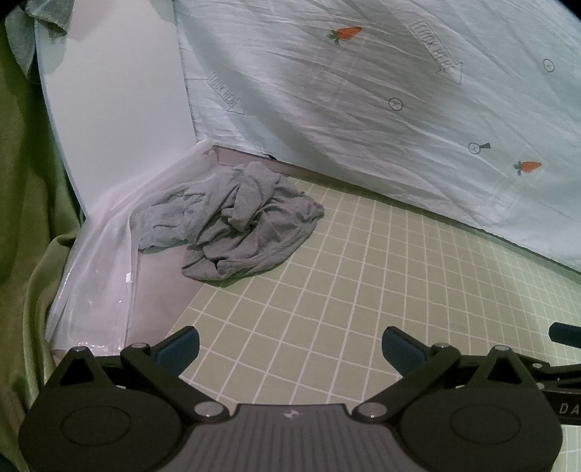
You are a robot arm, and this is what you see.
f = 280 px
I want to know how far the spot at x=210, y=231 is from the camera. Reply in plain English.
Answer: From the lens, the spot at x=210, y=231 is about 43.3 cm away.
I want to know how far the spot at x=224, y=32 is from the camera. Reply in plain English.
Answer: From the lens, the spot at x=224, y=32 is about 51.1 cm away.
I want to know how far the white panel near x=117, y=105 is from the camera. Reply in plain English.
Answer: From the lens, the white panel near x=117, y=105 is about 44.1 cm away.
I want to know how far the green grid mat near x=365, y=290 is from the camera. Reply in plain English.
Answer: From the lens, the green grid mat near x=365, y=290 is about 38.9 cm away.
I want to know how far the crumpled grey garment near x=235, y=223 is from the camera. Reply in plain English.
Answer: From the lens, the crumpled grey garment near x=235, y=223 is about 43.1 cm away.
